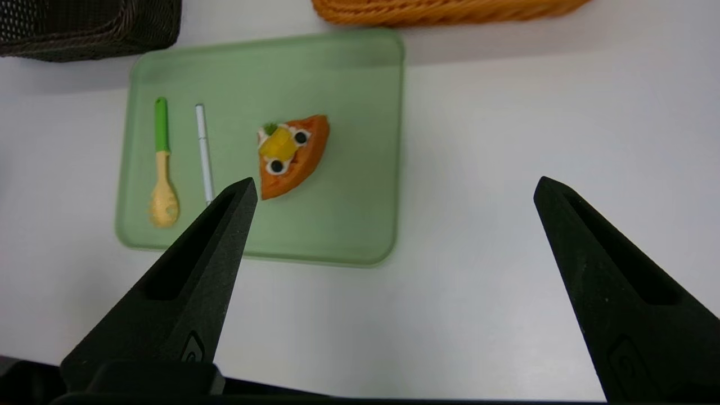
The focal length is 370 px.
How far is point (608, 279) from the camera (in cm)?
7.9
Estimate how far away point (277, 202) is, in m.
0.432
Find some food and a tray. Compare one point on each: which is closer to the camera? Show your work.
Food: pixel (291, 141), depth ≈ 37.8 cm
Tray: pixel (261, 82), depth ≈ 45.5 cm
Compare the depths: 37.8 < 45.5
Closer: food
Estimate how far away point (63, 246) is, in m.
0.514
